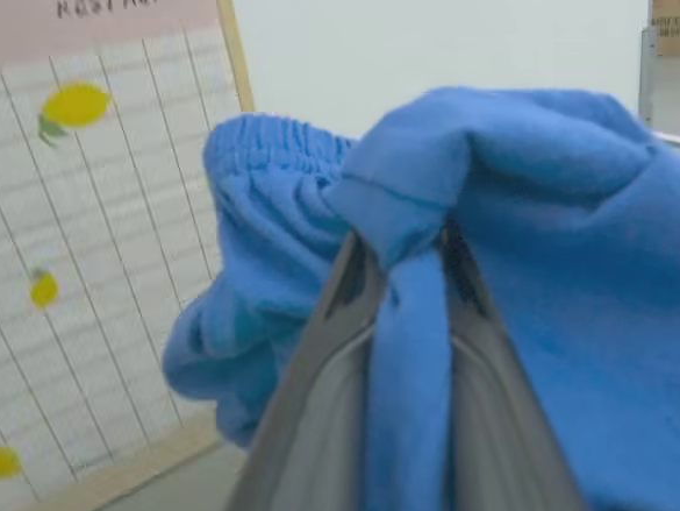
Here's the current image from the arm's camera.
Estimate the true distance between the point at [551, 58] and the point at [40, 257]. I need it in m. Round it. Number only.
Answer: 1.11
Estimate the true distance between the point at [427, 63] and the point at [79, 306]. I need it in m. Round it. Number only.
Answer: 0.74
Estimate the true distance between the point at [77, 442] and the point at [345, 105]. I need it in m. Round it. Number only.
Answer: 0.67
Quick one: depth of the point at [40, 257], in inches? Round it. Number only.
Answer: 27
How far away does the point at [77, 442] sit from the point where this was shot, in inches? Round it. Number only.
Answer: 32
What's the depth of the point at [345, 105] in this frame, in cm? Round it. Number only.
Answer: 102
